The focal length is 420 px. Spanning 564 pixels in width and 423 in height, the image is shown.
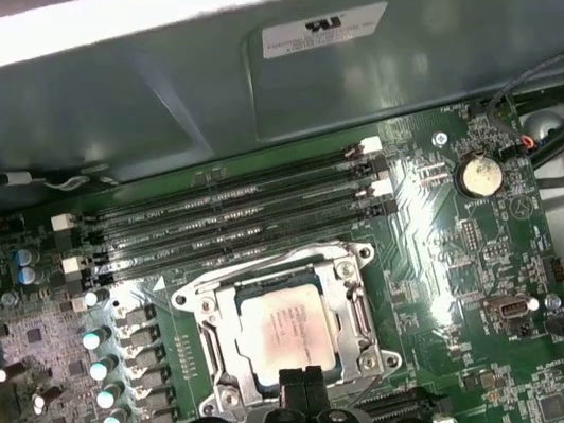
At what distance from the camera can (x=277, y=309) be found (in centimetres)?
20.0

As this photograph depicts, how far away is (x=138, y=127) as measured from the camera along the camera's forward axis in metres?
0.14

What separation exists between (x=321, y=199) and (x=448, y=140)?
73mm

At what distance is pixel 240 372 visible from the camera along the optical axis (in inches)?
7.87

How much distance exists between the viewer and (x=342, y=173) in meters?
0.21

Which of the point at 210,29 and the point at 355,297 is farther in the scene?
the point at 355,297

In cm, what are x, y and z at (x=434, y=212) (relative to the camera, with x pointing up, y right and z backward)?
(-0.1, 7.7, -21.4)

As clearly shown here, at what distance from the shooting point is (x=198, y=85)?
11.8 centimetres

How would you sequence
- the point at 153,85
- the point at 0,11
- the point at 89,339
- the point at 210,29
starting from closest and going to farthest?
the point at 0,11
the point at 210,29
the point at 153,85
the point at 89,339

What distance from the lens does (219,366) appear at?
20.1cm

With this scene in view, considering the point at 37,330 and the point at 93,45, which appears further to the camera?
the point at 37,330

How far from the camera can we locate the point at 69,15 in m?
0.06

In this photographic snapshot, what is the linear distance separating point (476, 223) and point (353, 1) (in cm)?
15.8

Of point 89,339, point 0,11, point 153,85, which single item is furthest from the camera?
point 89,339

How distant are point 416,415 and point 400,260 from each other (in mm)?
74

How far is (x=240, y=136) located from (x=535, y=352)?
0.18 metres

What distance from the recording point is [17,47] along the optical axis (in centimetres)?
6.2

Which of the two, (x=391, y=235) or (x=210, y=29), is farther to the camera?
(x=391, y=235)

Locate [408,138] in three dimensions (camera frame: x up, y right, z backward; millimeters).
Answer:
(37, 65, -216)

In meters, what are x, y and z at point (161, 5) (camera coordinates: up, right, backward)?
(0.031, -0.018, -0.063)

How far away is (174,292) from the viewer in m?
0.21

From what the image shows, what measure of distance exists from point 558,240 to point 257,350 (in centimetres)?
17.4
